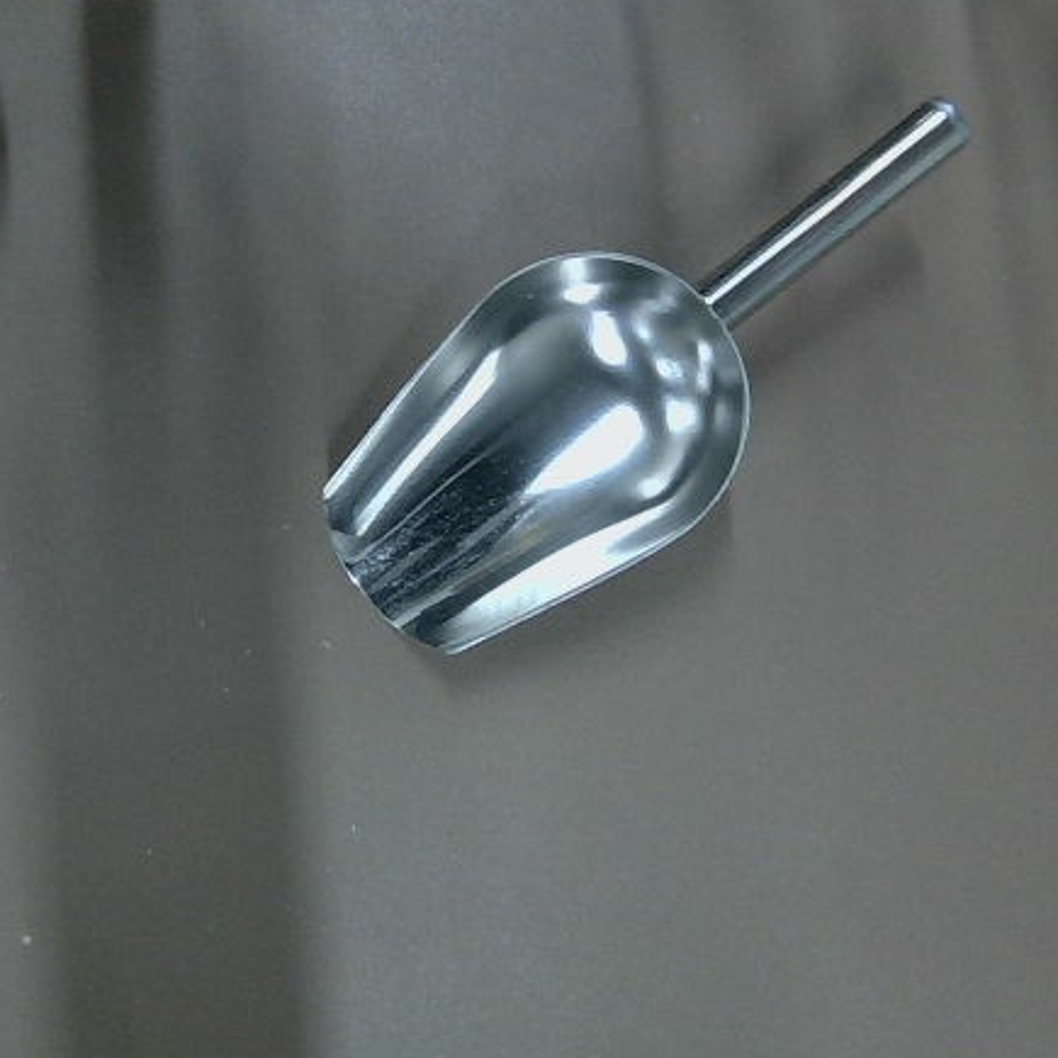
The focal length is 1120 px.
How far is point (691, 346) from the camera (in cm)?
35.5
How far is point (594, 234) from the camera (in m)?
0.397
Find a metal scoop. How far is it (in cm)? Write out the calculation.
Position in the image: (570, 431)
Edges: (563, 256), (744, 436)
Apparent size = sqrt((744 - 563)^2 + (436 - 256)^2) = 255 px
True size: about 8.0 cm
Depth = focal length * true size / apparent size = 1120 * 8.0 / 255 = 35.1 cm
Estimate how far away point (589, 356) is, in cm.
36.8
